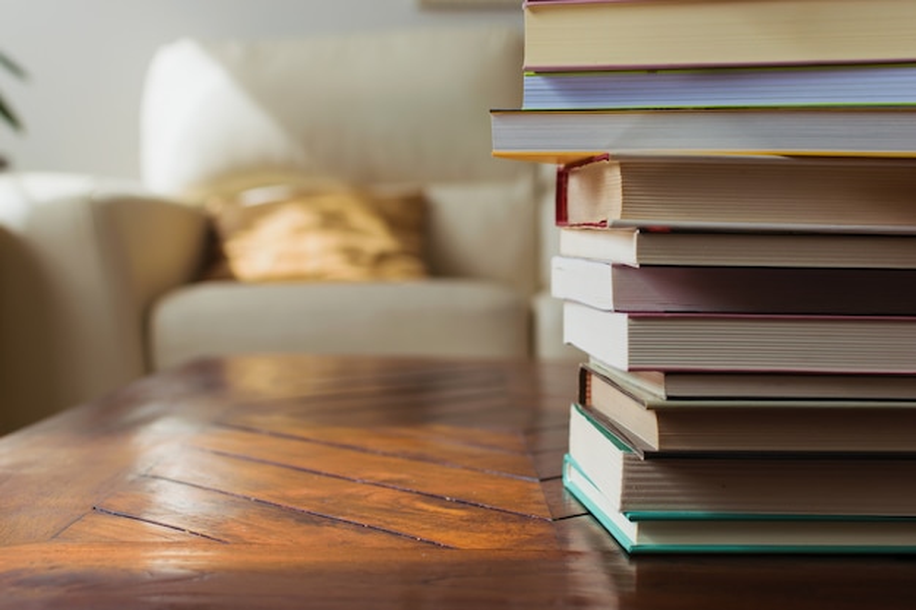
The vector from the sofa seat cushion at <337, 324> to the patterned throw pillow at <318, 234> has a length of 30cm.
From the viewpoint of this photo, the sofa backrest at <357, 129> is 316cm away.
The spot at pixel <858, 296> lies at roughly 138cm from the camera.
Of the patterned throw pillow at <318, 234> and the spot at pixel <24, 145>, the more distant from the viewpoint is the spot at pixel <24, 145>.
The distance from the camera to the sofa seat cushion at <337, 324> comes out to 263cm.
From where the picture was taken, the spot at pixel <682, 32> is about 139cm away.
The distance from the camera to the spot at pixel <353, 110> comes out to 316cm.
